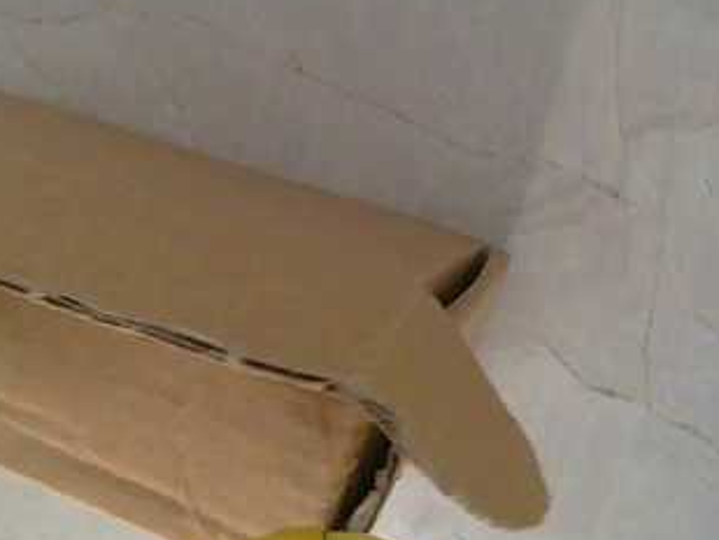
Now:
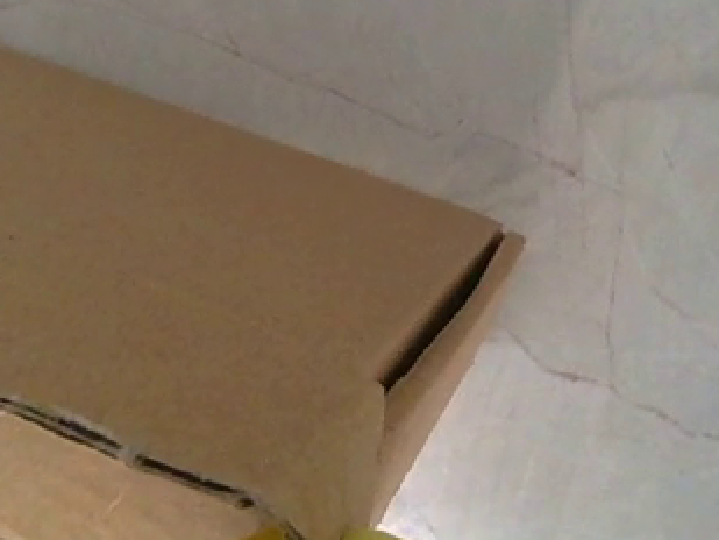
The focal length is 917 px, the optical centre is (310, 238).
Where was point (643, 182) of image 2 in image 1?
[684, 207]
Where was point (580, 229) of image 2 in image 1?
[622, 249]
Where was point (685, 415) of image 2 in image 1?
[718, 433]
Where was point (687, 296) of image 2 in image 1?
out of view
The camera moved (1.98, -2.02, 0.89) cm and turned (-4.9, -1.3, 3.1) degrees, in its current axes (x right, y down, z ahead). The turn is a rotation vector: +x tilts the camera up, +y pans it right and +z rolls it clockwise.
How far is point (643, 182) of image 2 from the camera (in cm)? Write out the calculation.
Match in image 1: (684, 207)
Lens distortion: small
With the camera's turn undone = (684, 207) rotated by (4.9, 1.3, -3.1) degrees = (707, 106)
Parallax in y = 106 - 182 = -76 px
Pixels from centre = 106 - 238 = -132 px
Depth = (focal length * move down - pixels from centre * move ahead) / parallax = (917 * (-2.02) - (-132) * 0.89) / (-76) = (-1852.34 - (-117.48)) / (-76) = -1734.86 / (-76) = 22.8 cm
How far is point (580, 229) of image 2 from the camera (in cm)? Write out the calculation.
Match in image 1: (622, 249)
Lens distortion: small
With the camera's turn undone = (622, 249) rotated by (4.9, 1.3, -3.1) degrees = (645, 153)
Parallax in y = 153 - 229 = -76 px
Pixels from centre = 153 - 238 = -85 px
Depth = (focal length * move down - pixels from centre * move ahead) / parallax = (917 * (-2.02) - (-85) * 0.89) / (-76) = (-1852.34 - (-75.65)) / (-76) = -1776.69 / (-76) = 23.4 cm
